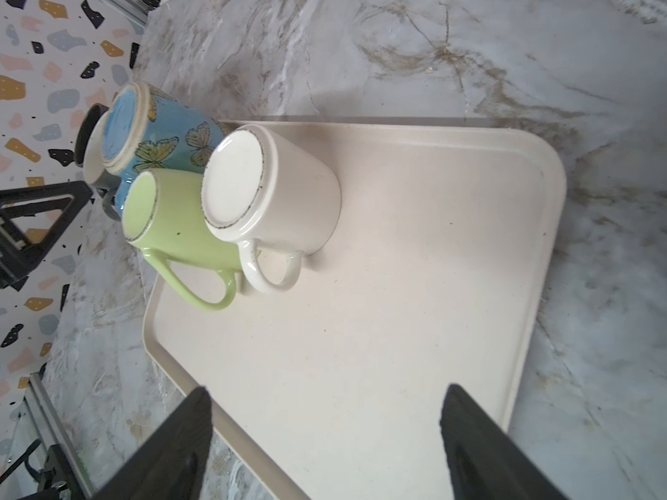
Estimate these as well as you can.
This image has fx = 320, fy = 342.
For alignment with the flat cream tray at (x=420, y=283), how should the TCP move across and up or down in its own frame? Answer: right 6.1 centimeters / down 4.2 centimeters
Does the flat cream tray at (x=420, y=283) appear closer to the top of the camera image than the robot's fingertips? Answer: yes
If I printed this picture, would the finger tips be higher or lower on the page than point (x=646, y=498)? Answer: higher
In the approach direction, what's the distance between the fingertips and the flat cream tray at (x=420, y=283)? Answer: 11.2 centimeters
